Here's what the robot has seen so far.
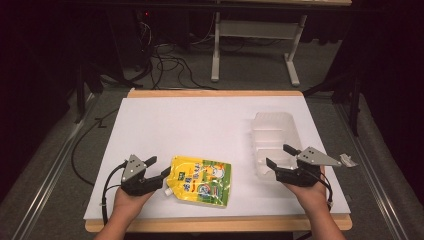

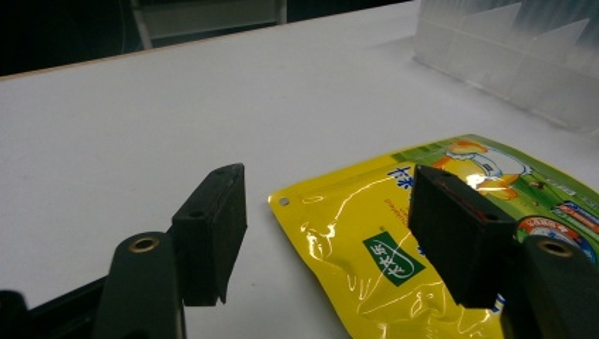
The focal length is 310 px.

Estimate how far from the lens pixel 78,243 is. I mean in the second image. 19.2 cm.
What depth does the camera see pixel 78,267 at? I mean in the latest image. 18.0 cm.
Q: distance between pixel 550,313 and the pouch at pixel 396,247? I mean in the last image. 14.4 cm.
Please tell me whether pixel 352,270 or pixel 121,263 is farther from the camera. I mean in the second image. Pixel 352,270.
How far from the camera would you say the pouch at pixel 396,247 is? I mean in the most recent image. 19.4 cm.
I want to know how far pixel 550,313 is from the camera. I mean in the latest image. 5.3 cm.
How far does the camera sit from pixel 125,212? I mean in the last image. 23.3 cm.
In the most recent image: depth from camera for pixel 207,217 7.2 cm.
